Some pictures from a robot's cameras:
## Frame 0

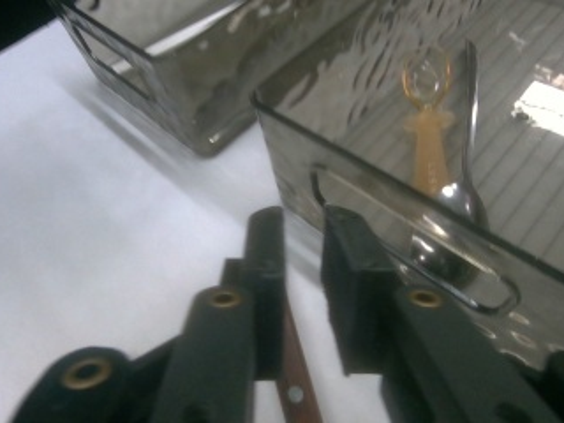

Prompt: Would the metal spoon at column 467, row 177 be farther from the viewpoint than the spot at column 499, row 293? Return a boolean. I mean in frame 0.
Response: true

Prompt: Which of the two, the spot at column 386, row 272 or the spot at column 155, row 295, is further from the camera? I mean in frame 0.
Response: the spot at column 155, row 295

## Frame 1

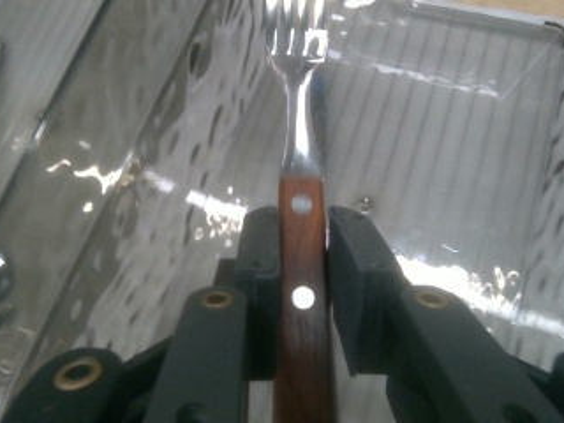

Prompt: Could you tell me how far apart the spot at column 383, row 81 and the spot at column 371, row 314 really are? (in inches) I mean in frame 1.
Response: ~7 inches

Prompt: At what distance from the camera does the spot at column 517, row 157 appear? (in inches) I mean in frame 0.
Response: ~8 inches

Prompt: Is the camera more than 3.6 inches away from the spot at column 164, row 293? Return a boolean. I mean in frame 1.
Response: true

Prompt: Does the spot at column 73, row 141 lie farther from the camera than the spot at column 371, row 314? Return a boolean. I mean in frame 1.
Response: true

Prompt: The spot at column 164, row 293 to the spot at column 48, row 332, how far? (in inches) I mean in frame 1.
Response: ~2 inches

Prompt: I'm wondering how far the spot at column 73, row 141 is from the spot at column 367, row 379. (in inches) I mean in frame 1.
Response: ~6 inches

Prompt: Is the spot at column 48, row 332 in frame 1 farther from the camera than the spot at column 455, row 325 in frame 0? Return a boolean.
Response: true

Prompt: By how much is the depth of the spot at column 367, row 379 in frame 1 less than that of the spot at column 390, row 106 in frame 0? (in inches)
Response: 3 inches

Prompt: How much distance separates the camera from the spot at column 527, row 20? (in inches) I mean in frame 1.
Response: ~8 inches

